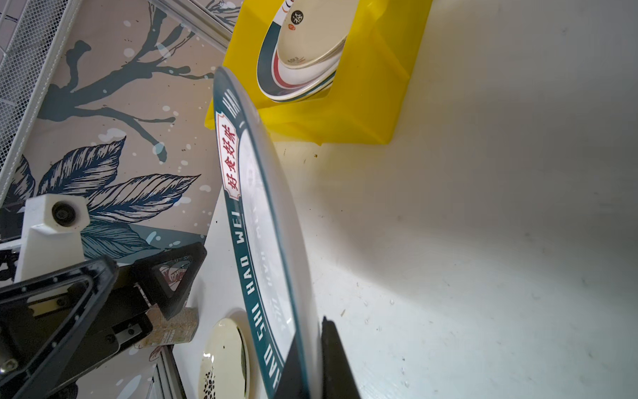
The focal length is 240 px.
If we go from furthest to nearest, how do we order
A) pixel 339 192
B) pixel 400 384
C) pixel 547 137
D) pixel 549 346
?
pixel 339 192 → pixel 400 384 → pixel 547 137 → pixel 549 346

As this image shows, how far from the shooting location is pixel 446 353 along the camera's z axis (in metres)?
0.17

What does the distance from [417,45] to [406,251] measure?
199mm

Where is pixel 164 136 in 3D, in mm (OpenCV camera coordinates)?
(-358, -137, 544)

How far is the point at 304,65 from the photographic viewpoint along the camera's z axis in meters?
0.28

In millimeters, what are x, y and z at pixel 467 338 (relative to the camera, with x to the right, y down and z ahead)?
(103, 91, 167)

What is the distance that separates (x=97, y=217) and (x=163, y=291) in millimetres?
396

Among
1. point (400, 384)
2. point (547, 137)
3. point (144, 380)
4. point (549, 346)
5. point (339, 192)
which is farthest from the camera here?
point (144, 380)

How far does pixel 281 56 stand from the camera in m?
0.31

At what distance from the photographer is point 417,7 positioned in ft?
0.76

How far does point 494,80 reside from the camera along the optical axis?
19.3cm

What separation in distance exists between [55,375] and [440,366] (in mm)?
244

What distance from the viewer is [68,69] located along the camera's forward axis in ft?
1.42

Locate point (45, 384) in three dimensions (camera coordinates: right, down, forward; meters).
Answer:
(-0.154, 0.097, 0.132)

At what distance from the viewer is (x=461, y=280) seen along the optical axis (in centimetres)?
17.7

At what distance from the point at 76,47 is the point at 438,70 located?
0.62 m

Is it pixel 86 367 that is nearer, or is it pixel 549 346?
pixel 549 346

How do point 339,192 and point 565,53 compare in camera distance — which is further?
point 339,192

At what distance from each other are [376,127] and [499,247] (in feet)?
0.44

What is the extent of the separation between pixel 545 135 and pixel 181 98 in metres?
0.65

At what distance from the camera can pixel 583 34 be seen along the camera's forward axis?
0.527 ft

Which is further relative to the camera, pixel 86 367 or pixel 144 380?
pixel 144 380

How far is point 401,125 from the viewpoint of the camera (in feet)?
0.81
